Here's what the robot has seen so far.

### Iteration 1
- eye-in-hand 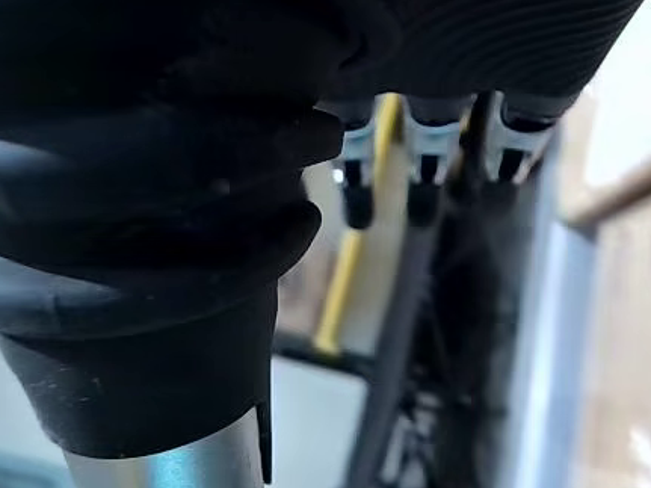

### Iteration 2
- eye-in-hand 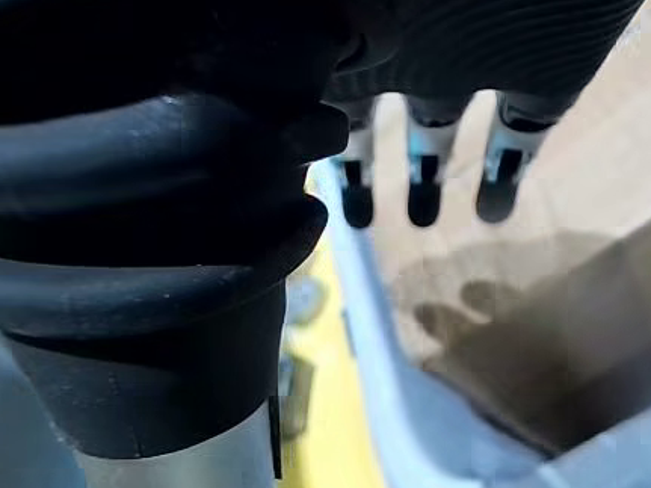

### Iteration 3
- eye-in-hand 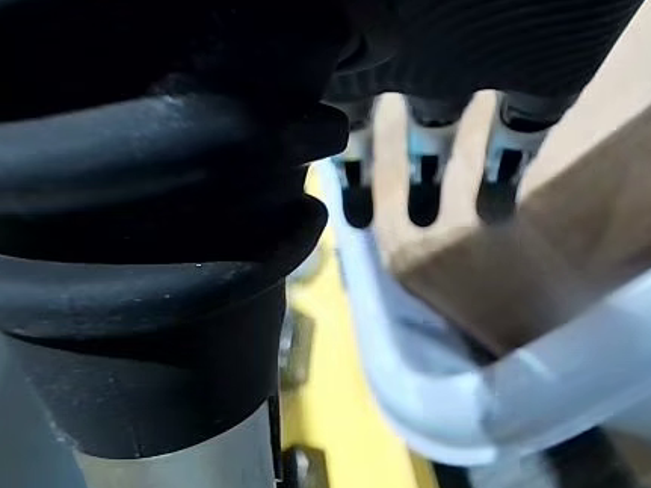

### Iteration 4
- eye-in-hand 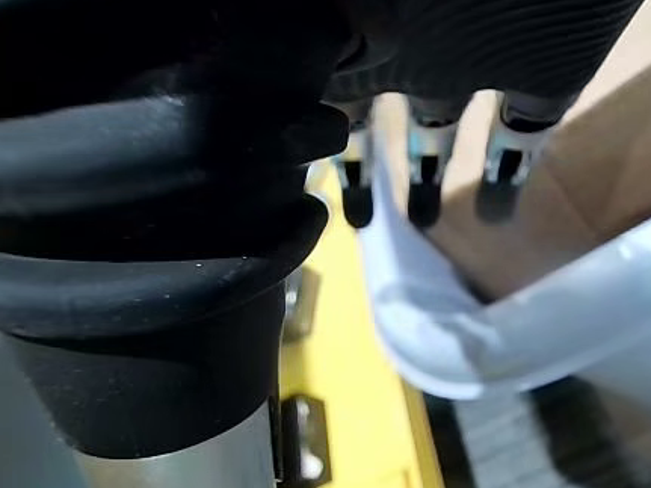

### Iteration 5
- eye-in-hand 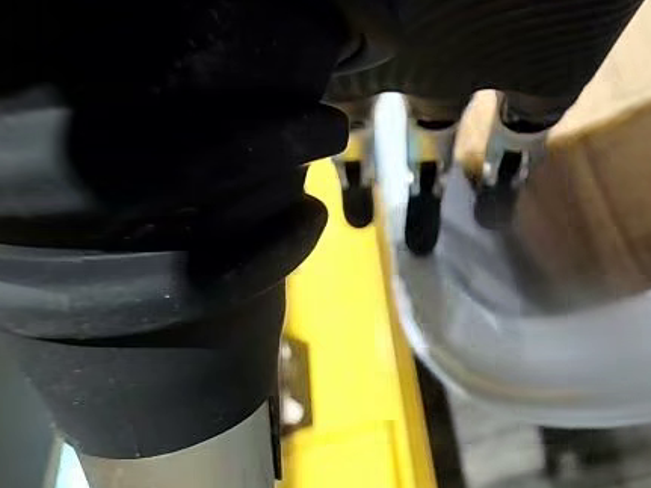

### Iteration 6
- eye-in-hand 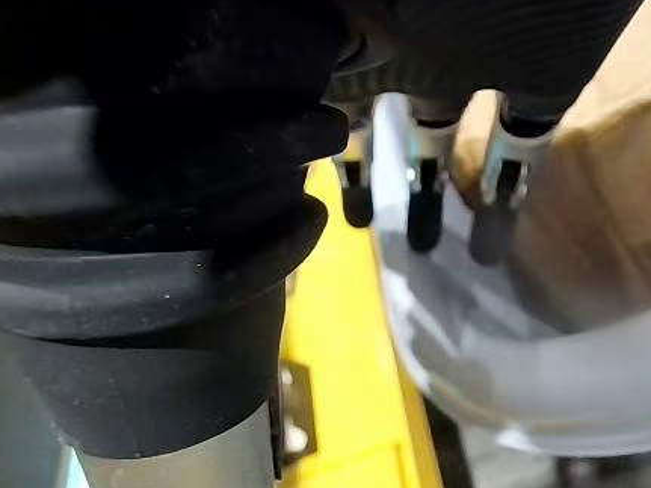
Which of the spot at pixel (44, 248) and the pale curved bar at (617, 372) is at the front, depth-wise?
The spot at pixel (44, 248)
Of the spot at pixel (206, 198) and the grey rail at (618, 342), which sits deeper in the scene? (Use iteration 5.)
The grey rail at (618, 342)
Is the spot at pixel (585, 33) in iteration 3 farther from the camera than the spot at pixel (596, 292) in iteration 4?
No
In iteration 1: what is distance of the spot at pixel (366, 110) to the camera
12.0 cm
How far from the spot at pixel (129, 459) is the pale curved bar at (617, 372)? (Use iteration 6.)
11.9 cm
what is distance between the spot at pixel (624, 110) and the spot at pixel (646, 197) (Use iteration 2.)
3.5 cm
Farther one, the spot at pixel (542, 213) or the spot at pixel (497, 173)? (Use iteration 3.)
The spot at pixel (542, 213)
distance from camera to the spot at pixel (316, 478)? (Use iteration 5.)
52.8 cm
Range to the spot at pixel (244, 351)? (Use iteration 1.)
6.3 cm
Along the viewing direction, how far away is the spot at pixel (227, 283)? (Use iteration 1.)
5.4 cm
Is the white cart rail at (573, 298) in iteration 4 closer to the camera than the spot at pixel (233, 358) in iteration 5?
No
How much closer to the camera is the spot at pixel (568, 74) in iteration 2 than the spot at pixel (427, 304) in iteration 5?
7.1 cm
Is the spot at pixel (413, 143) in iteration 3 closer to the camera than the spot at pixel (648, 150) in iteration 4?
Yes
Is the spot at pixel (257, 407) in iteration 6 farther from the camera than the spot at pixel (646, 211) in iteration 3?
No
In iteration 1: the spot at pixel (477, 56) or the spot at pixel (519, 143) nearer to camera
The spot at pixel (477, 56)
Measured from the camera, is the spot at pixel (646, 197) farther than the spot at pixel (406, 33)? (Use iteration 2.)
Yes
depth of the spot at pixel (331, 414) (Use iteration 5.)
55.8 cm
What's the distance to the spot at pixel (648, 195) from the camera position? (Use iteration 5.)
15.5 cm
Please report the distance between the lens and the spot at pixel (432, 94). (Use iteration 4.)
8.9 cm
